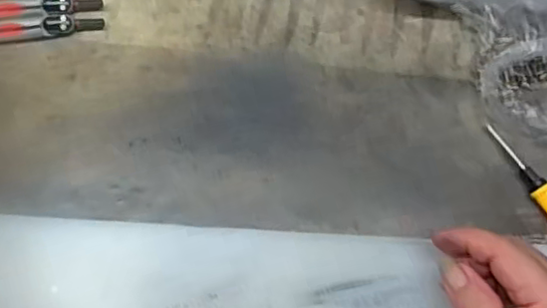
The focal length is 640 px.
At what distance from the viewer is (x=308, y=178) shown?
43.3 cm

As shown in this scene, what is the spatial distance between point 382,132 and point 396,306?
0.118 m

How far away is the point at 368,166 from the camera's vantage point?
1.436ft

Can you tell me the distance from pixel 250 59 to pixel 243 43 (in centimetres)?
1.3

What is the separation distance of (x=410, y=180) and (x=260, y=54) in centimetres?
13.6

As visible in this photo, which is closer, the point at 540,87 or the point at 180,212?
the point at 180,212

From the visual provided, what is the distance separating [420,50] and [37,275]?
30.1cm

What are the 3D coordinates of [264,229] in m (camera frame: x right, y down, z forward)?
(-0.007, 0.049, 0.417)

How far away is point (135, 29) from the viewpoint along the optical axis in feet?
1.500

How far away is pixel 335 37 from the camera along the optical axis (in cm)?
46.7

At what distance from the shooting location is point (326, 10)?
473 millimetres

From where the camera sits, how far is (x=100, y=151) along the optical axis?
42.6 cm

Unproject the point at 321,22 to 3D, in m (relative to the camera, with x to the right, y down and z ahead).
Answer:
(0.034, -0.096, 0.470)

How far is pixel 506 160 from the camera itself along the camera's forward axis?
0.438 m

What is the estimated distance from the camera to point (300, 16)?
0.470 m

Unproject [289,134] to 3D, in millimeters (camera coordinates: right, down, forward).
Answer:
(10, -14, 443)

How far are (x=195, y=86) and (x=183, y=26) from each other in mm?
49

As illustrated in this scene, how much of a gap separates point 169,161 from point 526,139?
0.237 m

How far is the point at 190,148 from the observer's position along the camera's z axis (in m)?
0.433
